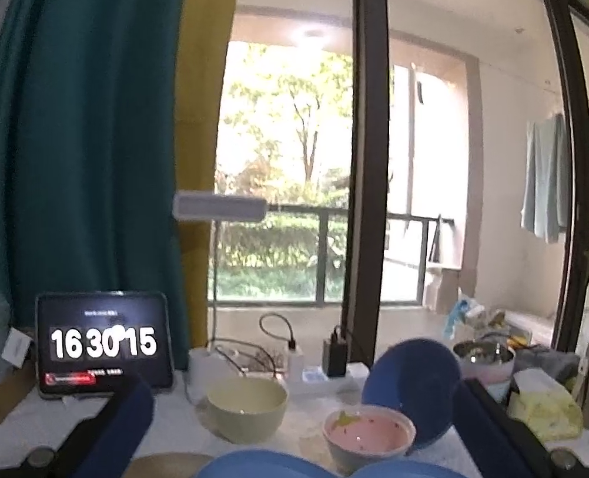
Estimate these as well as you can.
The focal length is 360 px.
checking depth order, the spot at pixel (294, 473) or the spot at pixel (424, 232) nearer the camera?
The spot at pixel (294, 473).
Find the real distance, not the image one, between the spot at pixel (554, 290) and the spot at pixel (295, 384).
2.39 meters.
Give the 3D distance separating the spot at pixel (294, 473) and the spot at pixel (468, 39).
2.75 meters.
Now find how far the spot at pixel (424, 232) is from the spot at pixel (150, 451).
2.35 meters.
